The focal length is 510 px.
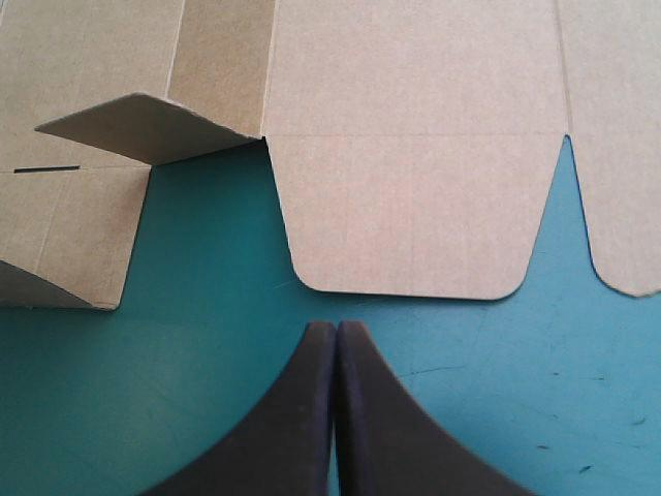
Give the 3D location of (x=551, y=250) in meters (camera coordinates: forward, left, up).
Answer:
(0.274, -0.118, -0.014)

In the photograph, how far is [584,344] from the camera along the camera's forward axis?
254mm

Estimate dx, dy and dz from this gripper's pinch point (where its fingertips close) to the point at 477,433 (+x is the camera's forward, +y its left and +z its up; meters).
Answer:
(0.128, -0.071, -0.070)

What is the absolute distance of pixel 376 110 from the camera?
13.11 inches

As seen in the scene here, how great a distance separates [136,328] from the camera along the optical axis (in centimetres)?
32.0

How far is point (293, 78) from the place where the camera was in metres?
0.355

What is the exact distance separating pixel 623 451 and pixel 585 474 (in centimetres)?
2.0

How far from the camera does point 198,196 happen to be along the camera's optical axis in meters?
0.345

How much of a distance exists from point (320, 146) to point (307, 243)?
0.220 feet

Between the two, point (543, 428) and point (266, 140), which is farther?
point (266, 140)

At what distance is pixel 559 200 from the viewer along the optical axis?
283mm

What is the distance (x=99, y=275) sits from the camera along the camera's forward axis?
0.338 meters

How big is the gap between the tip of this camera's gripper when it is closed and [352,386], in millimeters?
33

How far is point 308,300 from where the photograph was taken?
29.8 centimetres

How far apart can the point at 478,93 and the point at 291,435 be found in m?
0.289

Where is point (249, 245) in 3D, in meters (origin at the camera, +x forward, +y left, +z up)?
(0.321, 0.050, -0.013)

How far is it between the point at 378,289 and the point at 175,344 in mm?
128

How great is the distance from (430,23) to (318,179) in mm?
134

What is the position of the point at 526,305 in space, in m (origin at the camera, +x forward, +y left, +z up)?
(0.267, -0.102, -0.042)

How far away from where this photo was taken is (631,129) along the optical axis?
288mm

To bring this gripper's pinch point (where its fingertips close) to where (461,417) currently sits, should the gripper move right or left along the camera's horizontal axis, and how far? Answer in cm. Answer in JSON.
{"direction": "right", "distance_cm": 6.4}

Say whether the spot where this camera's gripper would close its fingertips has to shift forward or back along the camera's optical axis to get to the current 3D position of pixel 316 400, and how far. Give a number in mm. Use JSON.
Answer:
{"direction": "back", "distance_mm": 38}

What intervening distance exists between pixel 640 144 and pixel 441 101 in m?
0.114

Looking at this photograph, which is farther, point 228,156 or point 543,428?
point 228,156
